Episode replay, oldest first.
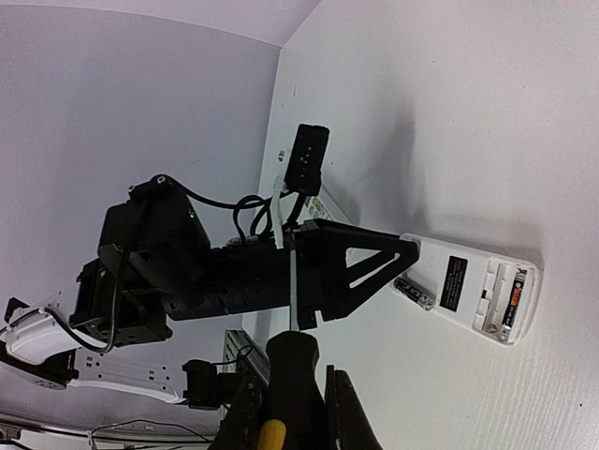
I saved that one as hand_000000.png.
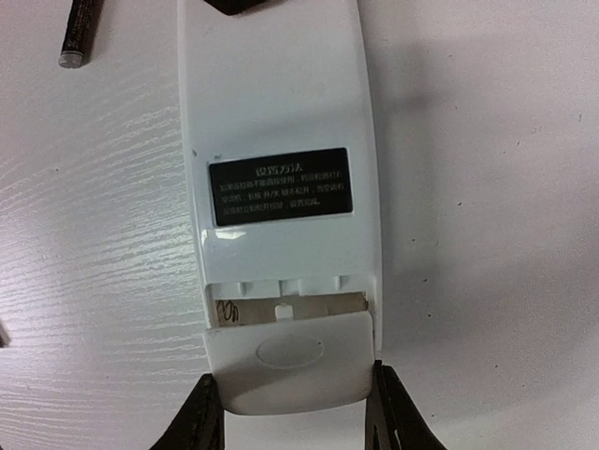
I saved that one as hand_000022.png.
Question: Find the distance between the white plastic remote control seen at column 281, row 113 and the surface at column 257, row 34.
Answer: 0.025 meters

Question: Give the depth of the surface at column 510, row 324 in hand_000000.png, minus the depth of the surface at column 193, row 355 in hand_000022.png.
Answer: 0.045 meters

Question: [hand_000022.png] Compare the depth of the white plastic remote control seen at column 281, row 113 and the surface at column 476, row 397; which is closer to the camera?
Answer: the white plastic remote control seen at column 281, row 113

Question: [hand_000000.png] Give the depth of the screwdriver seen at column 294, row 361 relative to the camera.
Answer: 0.091 meters

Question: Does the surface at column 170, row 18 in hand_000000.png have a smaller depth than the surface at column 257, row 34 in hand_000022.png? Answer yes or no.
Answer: no

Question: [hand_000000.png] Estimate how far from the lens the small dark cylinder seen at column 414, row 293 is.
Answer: 0.233 meters

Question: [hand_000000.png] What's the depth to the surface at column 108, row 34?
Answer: 0.610 meters

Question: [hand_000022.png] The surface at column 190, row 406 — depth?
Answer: 0.070 meters

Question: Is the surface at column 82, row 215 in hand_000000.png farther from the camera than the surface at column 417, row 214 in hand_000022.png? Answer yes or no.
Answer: yes

